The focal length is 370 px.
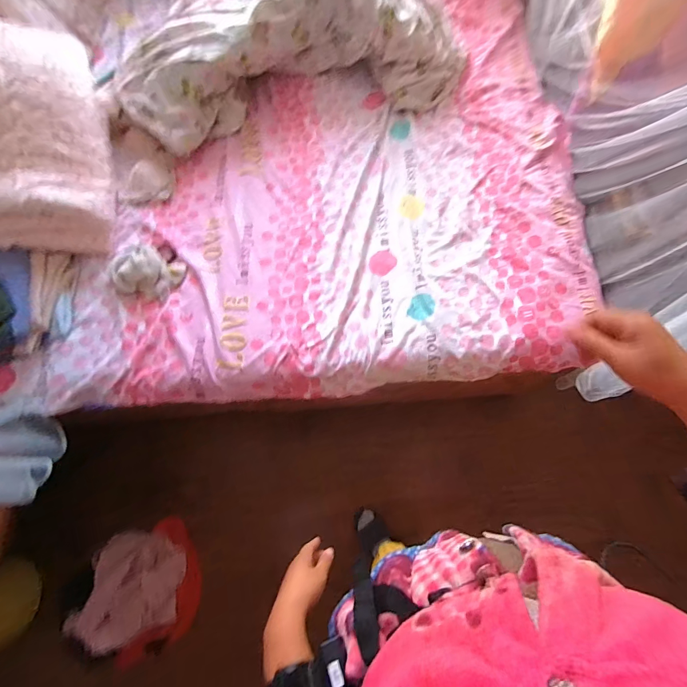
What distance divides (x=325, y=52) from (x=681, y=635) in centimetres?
162.9

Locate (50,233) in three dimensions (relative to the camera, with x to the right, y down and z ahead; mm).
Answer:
(-799, -297, 1099)

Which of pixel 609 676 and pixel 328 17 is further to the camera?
pixel 328 17

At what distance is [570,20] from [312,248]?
1047 millimetres

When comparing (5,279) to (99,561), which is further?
(99,561)

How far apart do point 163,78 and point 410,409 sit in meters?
1.335

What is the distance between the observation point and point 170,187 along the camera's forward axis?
126.0cm

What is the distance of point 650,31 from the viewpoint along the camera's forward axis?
0.860 meters

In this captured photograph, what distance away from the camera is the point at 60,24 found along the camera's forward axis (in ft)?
4.508

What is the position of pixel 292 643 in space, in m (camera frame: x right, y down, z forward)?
(-0.063, 0.383, 0.455)

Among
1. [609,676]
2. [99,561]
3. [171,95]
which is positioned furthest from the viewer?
[99,561]

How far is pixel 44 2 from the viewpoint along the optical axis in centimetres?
134.4

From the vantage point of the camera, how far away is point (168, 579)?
4.532 ft

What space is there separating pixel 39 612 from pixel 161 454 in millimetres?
719

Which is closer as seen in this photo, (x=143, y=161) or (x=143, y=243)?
(x=143, y=243)

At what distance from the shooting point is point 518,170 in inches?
44.67

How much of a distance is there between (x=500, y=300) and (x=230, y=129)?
106.0 centimetres

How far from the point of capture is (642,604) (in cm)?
26.9

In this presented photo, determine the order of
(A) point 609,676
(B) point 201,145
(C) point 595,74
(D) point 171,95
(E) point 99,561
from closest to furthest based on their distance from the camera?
(A) point 609,676 < (C) point 595,74 < (D) point 171,95 < (B) point 201,145 < (E) point 99,561

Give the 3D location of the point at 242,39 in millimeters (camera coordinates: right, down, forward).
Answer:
(-282, -865, 1133)

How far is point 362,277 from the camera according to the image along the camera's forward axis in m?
1.058

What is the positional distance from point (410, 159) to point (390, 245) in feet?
1.063

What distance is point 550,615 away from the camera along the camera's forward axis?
0.243 metres
